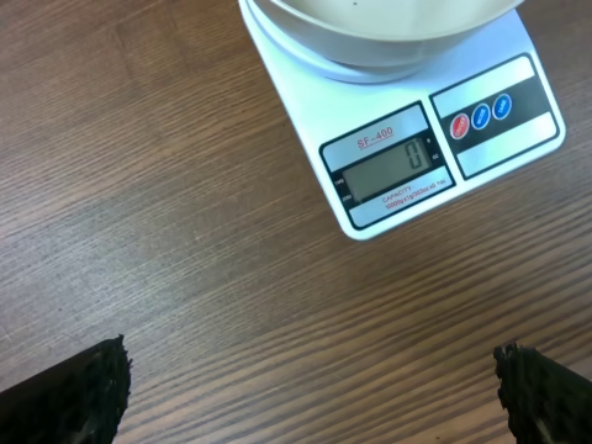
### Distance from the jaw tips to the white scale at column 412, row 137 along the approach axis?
approximately 16.5 cm

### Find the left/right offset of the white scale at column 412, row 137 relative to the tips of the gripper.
right 5.2 cm

